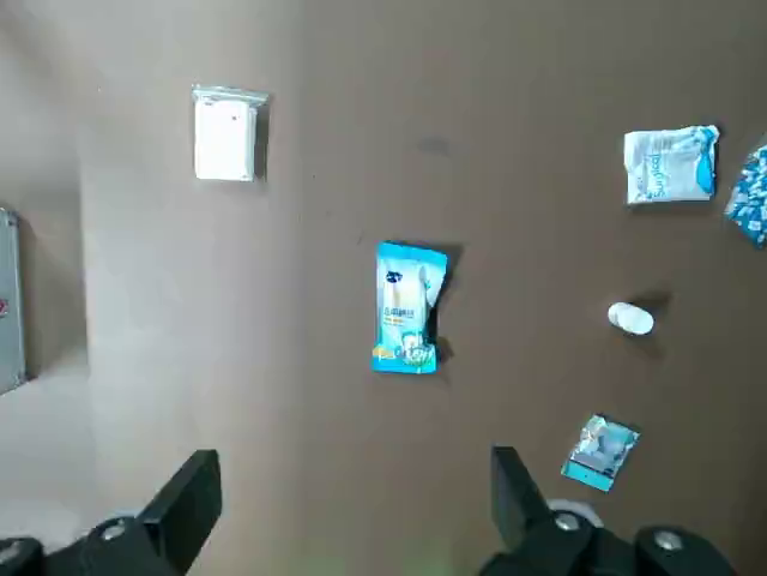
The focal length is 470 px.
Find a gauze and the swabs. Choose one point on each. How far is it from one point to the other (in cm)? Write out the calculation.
Gauze: pixel (225, 143), depth ≈ 58.4 cm
Swabs: pixel (402, 323), depth ≈ 61.8 cm
Offset across the image ≈ 32.0 cm
Depth offset = 61.8 − 58.4 = 3.4 cm
Straight-line distance = √(offset across the image² + depth offset²) = √(32.0² + 3.4²) = 32.2 cm
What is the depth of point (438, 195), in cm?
60.9
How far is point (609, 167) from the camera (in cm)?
59.7
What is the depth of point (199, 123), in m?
0.583
